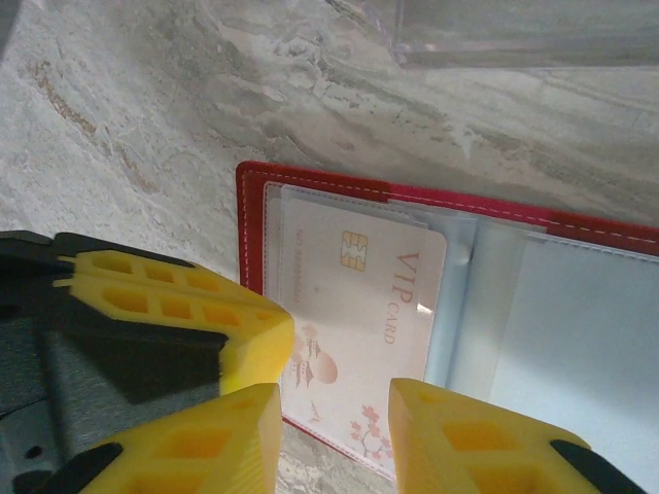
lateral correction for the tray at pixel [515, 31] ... Right
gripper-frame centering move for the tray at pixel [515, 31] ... 4.2 centimeters right; 7.8 centimeters up
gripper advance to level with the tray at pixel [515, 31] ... 3.6 centimeters
